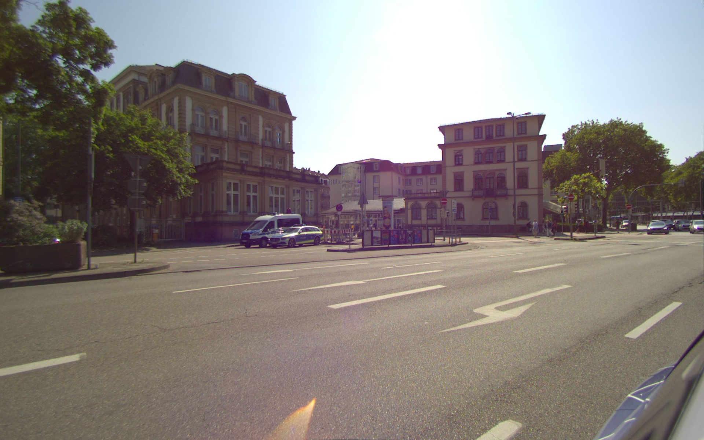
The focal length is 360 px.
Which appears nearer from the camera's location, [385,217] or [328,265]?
[328,265]

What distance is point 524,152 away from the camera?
54.4 metres

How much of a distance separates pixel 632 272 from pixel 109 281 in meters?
13.4

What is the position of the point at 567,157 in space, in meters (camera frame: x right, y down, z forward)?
(39.68, -10.13, 65.46)

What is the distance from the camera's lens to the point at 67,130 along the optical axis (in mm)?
11900

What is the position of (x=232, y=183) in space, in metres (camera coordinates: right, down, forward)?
(-12.62, -3.40, 40.07)

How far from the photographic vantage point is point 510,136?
51.4m

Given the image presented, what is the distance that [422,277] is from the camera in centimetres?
913

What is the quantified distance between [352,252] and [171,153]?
18773 millimetres

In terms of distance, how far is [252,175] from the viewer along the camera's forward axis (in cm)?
3562

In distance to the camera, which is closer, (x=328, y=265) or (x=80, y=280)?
(x=80, y=280)

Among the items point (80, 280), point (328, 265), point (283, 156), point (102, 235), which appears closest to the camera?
point (80, 280)

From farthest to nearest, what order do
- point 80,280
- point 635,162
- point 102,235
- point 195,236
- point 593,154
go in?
point 593,154, point 635,162, point 195,236, point 102,235, point 80,280

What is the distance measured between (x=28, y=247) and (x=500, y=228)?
51998 mm

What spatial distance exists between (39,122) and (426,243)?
68.8ft

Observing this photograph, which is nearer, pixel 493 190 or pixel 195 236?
pixel 195 236

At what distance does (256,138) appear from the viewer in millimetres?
44019

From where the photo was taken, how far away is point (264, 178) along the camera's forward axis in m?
36.8

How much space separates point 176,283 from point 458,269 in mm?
7511

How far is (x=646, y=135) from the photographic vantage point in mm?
63422

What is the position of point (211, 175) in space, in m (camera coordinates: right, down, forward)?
(-12.40, -3.60, 33.34)

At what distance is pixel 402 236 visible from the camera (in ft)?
74.4

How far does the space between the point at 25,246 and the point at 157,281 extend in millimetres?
4469
